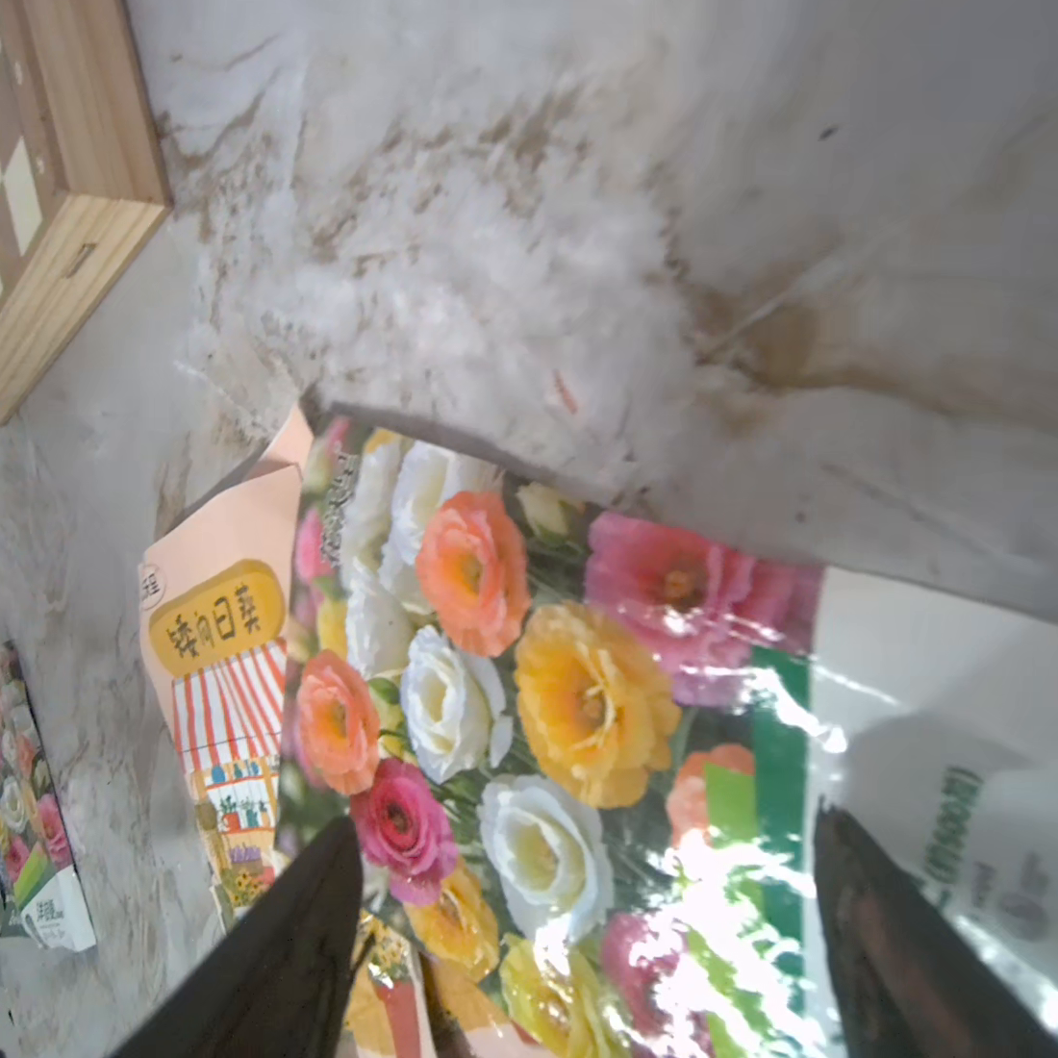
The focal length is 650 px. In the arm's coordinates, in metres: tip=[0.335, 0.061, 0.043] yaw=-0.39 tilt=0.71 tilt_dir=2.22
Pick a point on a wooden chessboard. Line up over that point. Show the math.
Wooden chessboard: at (21, 177)
Going straight down, the gripper lands at: (674, 773)
Gap right in the image: about -0.210 m
Gap up in the image: about 0.121 m
Image right, in the arm's axes = (cos(yaw), sin(yaw)) = (cos(-0.39), sin(-0.39)) = (0.925, -0.380)
Image up, in the arm's axes = (-sin(yaw), cos(yaw)) = (0.380, 0.925)
Move = gap right * image right + gap up * image up = -0.210 * (0.925, -0.380) + 0.121 * (0.380, 0.925) = (-0.148, 0.192) m
Goal = tip + move = (0.335, 0.061) + (-0.148, 0.192) = (0.187, 0.253) m
Length of the move = sqrt((-0.148)^2 + 0.192^2) = 0.242 m
Lined up before moving (within 0.02 m)? 0.242 >= 0.02, so no
